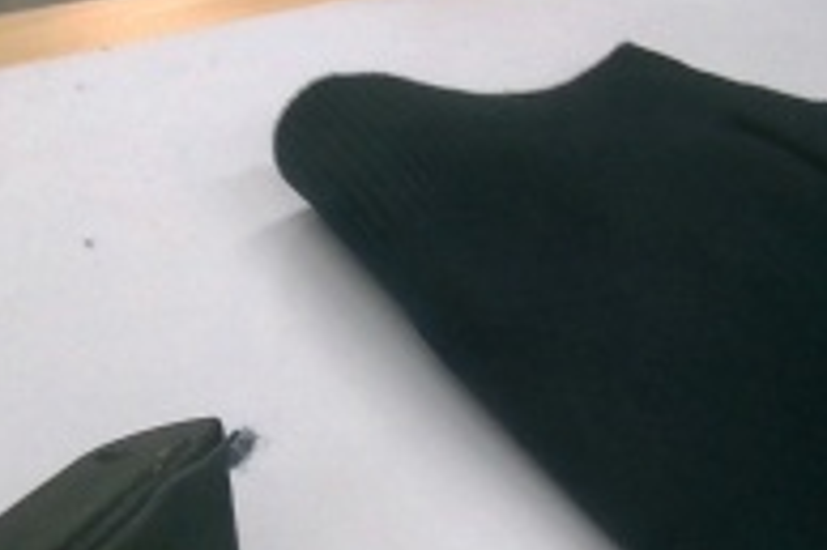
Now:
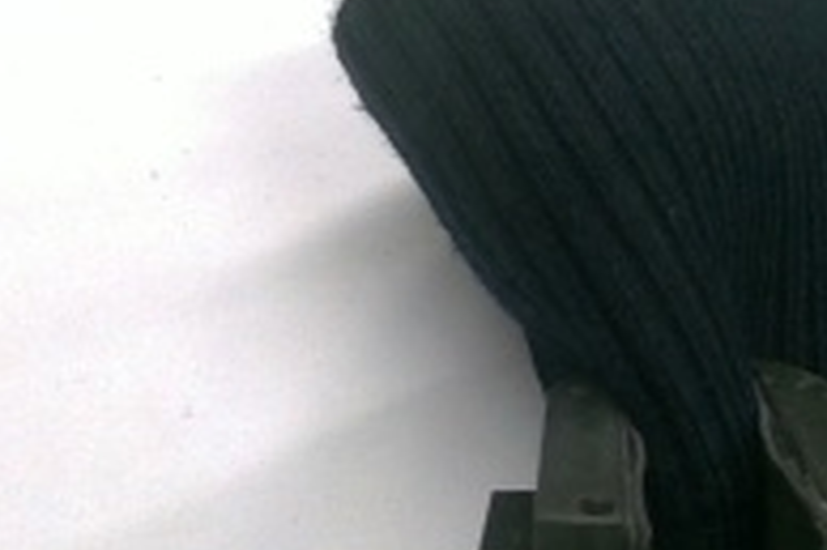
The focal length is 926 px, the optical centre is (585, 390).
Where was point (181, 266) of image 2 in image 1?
[216, 261]
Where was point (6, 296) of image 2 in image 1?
[147, 281]
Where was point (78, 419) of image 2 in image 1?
[193, 311]
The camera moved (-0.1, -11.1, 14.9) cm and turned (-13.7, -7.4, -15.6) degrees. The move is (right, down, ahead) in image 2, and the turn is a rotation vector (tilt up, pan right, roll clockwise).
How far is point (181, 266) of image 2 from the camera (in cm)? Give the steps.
Same point in image 1: (216, 261)
Lens distortion: small
With the camera's turn undone = (216, 261) rotated by (13.7, 7.4, 15.6) degrees = (405, -49)
Disparity in y = -49 - 266 = -315 px
Pixels from centre = -49 - 390 = -439 px
Depth = (focal length * move down - pixels from centre * move ahead) / disparity = (926 * (-11.1) - (-439) * 14.9) / (-315) = (-10278.6 - (-6541.1)) / (-315) = -3737.5 / (-315) = 11.9 cm
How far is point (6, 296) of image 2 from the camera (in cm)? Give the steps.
Same point in image 1: (147, 281)
Lens distortion: small
With the camera's turn undone = (147, 281) rotated by (13.7, 7.4, 15.6) degrees = (335, -44)
Disparity in y = -44 - 296 = -340 px
Pixels from centre = -44 - 390 = -434 px
Depth = (focal length * move down - pixels from centre * move ahead) / disparity = (926 * (-11.1) - (-434) * 14.9) / (-340) = (-10278.6 - (-6466.6)) / (-340) = -3812 / (-340) = 11.2 cm
